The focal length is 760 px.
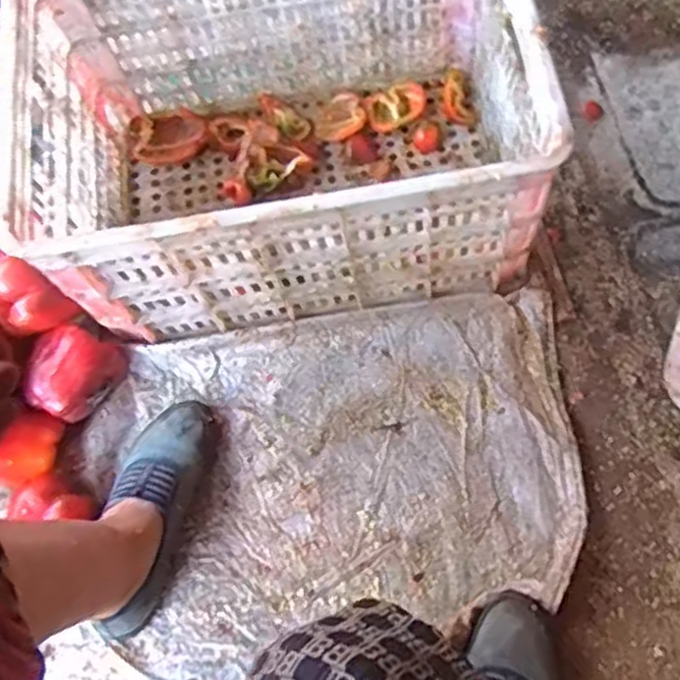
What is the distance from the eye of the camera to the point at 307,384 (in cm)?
89.7

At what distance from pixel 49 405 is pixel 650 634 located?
26.56 inches

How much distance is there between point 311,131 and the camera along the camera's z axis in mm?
979

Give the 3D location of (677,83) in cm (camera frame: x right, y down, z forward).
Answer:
(46.1, -35.1, 98.0)

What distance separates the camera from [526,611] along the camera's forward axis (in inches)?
30.34

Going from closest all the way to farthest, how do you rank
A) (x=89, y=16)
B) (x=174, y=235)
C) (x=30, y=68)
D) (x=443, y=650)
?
(x=443, y=650) → (x=174, y=235) → (x=30, y=68) → (x=89, y=16)

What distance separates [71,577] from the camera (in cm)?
65.2

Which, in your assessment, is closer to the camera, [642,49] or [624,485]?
[624,485]

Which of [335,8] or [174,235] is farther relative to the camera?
[335,8]

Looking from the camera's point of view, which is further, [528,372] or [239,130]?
[239,130]

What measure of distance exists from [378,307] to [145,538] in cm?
35.2

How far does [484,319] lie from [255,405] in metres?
0.287

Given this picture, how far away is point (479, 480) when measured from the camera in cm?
84.0

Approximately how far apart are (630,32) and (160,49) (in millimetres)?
639

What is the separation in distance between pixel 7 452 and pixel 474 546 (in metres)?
0.508

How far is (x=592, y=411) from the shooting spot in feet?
2.802

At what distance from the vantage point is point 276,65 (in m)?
0.985

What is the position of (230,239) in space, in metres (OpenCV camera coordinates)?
(-0.099, -0.094, 0.699)

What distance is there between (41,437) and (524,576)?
21.31 inches

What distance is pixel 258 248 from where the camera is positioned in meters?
0.726

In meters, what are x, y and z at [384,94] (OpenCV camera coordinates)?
(0.060, -0.325, 0.981)

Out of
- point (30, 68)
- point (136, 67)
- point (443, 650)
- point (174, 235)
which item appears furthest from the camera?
point (136, 67)

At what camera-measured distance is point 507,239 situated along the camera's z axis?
778 mm
